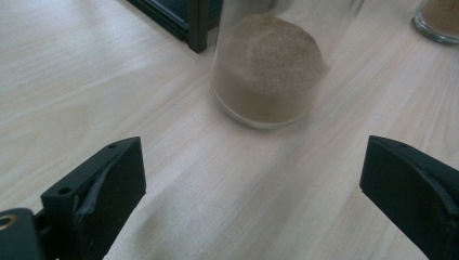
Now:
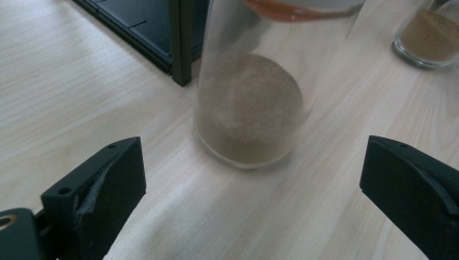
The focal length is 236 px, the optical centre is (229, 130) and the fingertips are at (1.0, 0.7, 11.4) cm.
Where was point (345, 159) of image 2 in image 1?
[363, 127]
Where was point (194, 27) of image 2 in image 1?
out of view
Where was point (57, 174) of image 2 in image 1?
[76, 131]
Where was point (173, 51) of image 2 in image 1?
[190, 16]
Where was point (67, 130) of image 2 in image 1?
[85, 89]
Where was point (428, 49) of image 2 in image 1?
[451, 21]
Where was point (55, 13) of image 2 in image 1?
out of view
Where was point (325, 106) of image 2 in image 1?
[342, 77]
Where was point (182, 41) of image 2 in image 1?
[199, 3]
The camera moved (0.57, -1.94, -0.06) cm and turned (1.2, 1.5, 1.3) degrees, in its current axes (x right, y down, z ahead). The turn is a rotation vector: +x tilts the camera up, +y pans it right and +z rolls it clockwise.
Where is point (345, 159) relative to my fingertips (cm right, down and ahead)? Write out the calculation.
In image 1: (363, 127)
Lens distortion: small
Corrected for the turn = (363, 127) rotated by (-1.2, -1.5, -1.3) degrees = (355, 129)
Shift in y = 129 - 159 = -30 px
Pixels from centre = 129 - 130 = -1 px
Depth = (focal length * move down - pixels from centre * move ahead) / shift = (236 * (-1.94) - (-1) * (-0.06)) / (-30) = (-457.84 - 0.06) / (-30) = -457.9 / (-30) = 15.3 cm
Right of the camera = (x - centre x) * depth / focal length = (345 - 229) * 15.3 / 236 = 7.5 cm
Down from the camera = (y - centre y) * depth / focal length = (159 - 130) * 15.3 / 236 = 1.9 cm
Offset = (right, down, depth) - fingertips = (7.5, 1.9, 15.3) - (1.0, 0.7, 11.4) = (6.5, 1.2, 3.9) cm
Between the fingers? no
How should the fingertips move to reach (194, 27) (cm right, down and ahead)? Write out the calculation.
In image 1: out of view, so can't triangulate
Depth by eye ~ 19.0 cm
Right of the camera = (x - centre x) * depth / focal length = (194 - 229) * 19.0 / 236 = -2.8 cm
Down from the camera = (y - centre y) * depth / focal length = (27 - 130) * 19.0 / 236 = -8.3 cm
Offset = (right, down, depth) - fingertips = (-2.8, -8.3, 19.0) - (1.0, 0.7, 11.4) = (-3.8, -9.0, 7.6) cm
Between the fingers? no
